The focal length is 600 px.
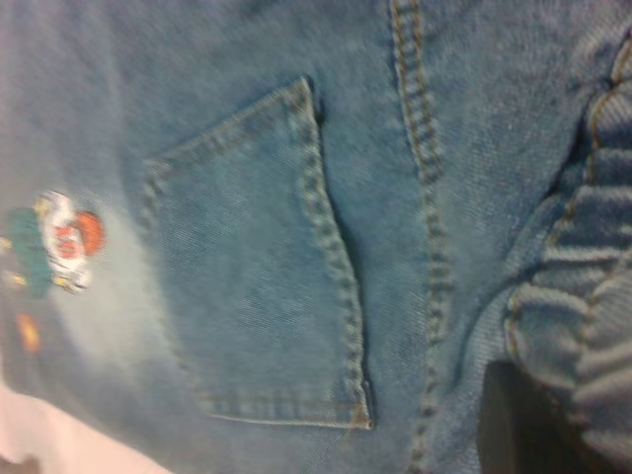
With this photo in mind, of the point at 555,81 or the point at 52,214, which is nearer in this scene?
the point at 555,81

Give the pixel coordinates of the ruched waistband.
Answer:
[583, 327]

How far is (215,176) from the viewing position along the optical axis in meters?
0.257

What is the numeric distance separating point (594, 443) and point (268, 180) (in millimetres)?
149

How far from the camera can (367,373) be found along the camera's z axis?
214mm

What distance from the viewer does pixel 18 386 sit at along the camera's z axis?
481 mm

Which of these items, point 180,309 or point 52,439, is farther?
point 52,439

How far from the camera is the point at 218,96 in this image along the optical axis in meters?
0.237

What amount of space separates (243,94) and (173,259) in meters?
0.095

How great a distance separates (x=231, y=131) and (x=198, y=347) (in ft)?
0.351

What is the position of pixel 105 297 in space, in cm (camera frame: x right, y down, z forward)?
(-11.6, 3.2, 34.3)

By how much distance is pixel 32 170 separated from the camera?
14.79 inches

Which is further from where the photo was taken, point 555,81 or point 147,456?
point 147,456

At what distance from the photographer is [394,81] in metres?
0.181

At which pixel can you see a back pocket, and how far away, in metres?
[258,277], 0.244 metres

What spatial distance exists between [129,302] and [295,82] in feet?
0.566

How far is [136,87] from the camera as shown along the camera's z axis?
27.6cm

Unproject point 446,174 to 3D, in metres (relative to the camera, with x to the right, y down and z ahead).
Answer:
(0.040, -0.020, 0.177)

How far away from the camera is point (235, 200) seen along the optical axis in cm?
24.7
